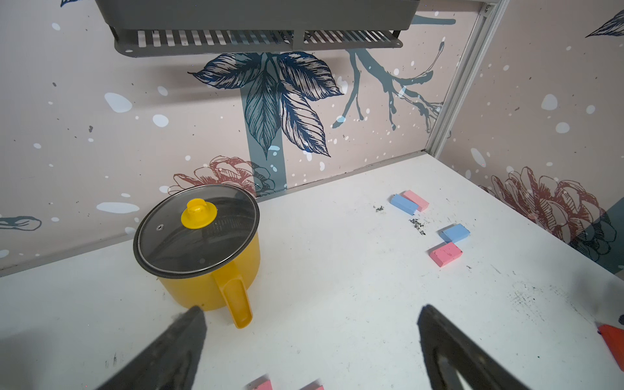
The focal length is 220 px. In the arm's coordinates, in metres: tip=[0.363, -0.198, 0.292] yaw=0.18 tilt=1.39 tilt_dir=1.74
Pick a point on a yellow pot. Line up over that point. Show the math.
Yellow pot: at (206, 284)
Where the gripper would land: below the picture
Offset right in the picture ≈ -0.130 m
Offset up in the picture ≈ 0.116 m
Picture right, in the arm's axes = (cos(yaw), sin(yaw)) = (cos(0.18), sin(0.18)) = (0.984, 0.179)
Picture up, in the arm's axes = (-sin(yaw), cos(yaw)) = (-0.179, 0.984)
Move = offset right · picture right + offset up · picture up = -0.130 · (0.984, 0.179) + 0.116 · (-0.179, 0.984) = (-0.149, 0.091) m
New position = tip + move = (0.363, -0.198) + (-0.149, 0.091) = (0.214, -0.107) m
Length of the move = √((-0.149)² + 0.091²) = 0.175 m
Already lined up (within 0.02 m)? 0.175 ≥ 0.02, so no
